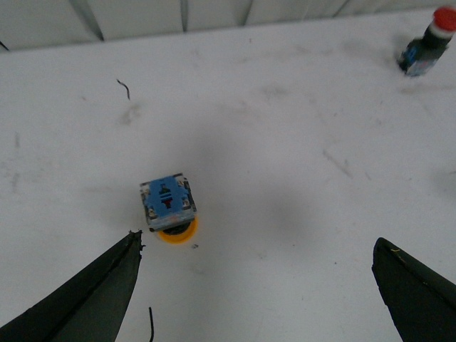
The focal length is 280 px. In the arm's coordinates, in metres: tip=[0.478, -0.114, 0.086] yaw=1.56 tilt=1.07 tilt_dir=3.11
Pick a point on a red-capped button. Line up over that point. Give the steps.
Red-capped button: at (442, 18)
Going straight down, the gripper lands at: (226, 298)
Error right in the image ≈ 0.236 m
Error up in the image ≈ 0.288 m
Image right, in the arm's axes = (cos(yaw), sin(yaw)) = (cos(1.56), sin(1.56)) = (0.011, 1.000)
Image up, in the arm's axes = (-sin(yaw), cos(yaw)) = (-1.000, 0.011)
Move = error right × image right + error up × image up = 0.236 × (0.011, 1.000) + 0.288 × (-1.000, 0.011) = (-0.285, 0.239) m
Target = tip + move = (0.478, -0.114) + (-0.285, 0.239) = (0.193, 0.125) m
Length of the move = √((-0.285)² + 0.239²) = 0.372 m
Lined up before moving (within 0.02 m)? 0.372 ≥ 0.02, so no
